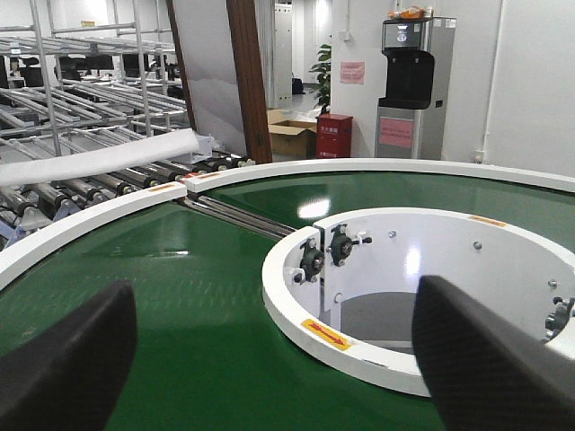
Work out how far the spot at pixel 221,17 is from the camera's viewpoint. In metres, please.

1.800

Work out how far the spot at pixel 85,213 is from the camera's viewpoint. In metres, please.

1.118

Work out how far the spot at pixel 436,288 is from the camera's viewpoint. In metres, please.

0.107

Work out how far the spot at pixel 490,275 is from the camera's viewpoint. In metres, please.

1.021

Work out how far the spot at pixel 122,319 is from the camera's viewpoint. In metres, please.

0.106

